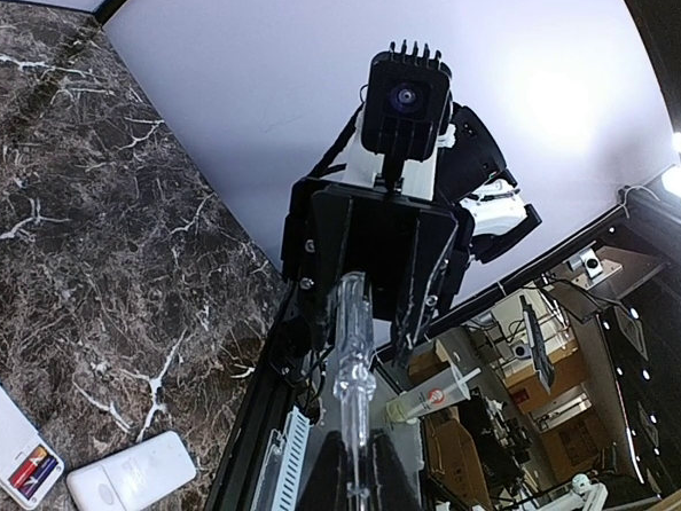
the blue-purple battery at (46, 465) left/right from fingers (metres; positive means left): 0.230
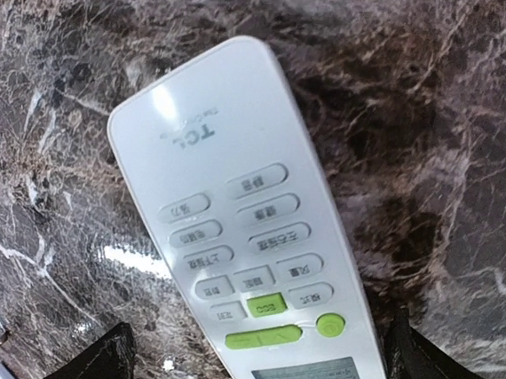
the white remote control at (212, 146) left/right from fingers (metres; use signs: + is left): 0.012
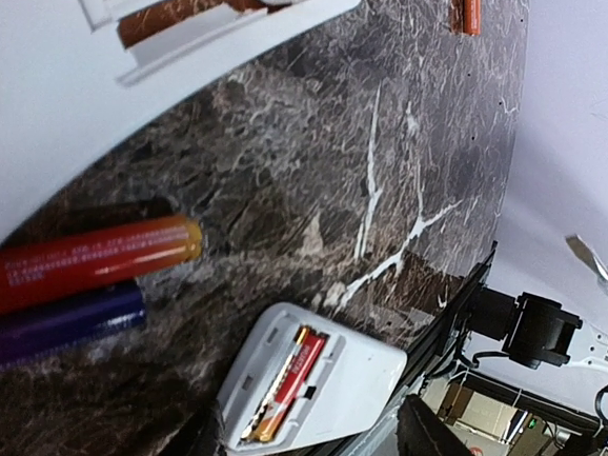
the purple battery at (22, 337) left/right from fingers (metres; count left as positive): 0.049
